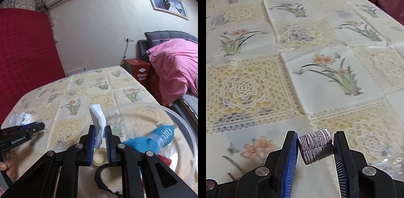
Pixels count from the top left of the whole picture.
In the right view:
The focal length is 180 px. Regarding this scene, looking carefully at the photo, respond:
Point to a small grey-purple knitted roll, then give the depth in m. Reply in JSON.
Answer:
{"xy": [316, 145], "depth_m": 0.114}

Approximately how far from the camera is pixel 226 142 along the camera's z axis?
0.504 ft

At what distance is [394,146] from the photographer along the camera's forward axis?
0.166m

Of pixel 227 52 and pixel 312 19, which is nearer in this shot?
pixel 227 52

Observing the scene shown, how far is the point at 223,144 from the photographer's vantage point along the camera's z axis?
0.152m

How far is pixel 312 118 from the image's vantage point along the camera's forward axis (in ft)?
0.590

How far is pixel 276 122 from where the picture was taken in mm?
173

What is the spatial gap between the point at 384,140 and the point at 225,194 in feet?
0.501

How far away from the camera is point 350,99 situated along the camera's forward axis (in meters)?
0.201

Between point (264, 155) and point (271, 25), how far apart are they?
0.221m

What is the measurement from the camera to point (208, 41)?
24.6cm

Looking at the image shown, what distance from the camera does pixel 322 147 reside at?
0.115 metres

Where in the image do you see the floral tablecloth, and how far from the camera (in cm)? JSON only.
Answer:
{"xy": [244, 88], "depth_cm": 19.6}

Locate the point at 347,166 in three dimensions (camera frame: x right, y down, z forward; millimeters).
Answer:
(20, 33, 84)

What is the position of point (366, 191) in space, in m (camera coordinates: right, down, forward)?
(0.026, 0.041, 0.070)

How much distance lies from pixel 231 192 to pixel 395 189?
0.072 m

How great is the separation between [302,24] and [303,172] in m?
0.248

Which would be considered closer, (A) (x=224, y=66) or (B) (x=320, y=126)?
(B) (x=320, y=126)

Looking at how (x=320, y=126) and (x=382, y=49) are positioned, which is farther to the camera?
(x=382, y=49)
